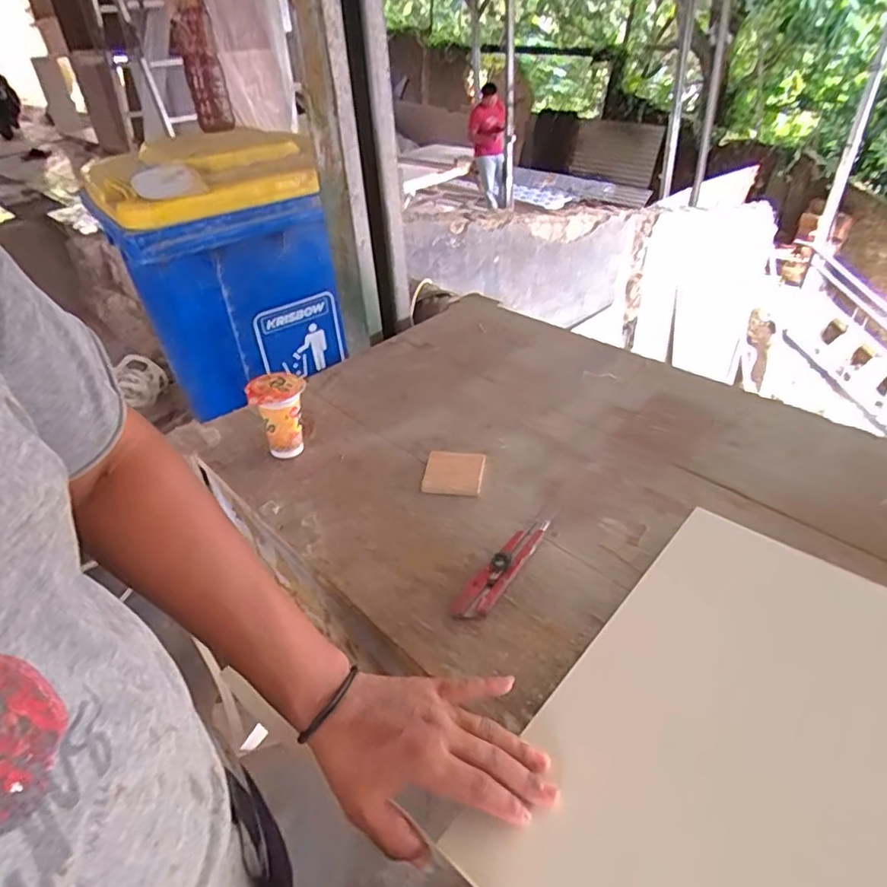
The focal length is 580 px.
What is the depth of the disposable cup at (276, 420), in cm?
74.1
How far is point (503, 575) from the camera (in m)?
0.58
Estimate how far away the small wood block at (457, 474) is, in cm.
70.5
